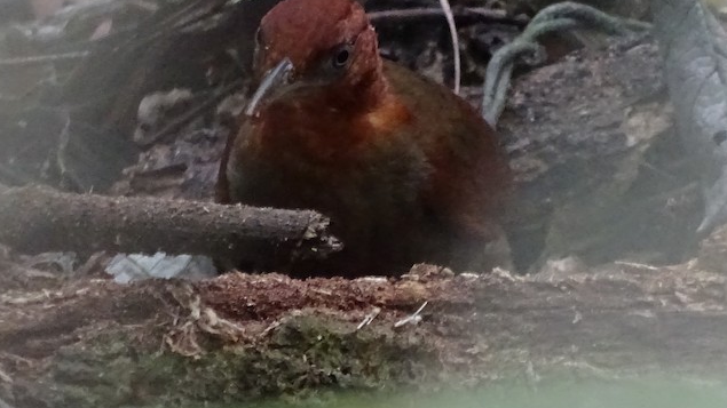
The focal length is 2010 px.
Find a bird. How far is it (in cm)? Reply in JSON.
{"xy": [364, 146], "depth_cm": 62.7}
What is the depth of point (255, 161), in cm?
61.9
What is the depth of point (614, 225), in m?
0.591
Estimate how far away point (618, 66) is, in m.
0.634
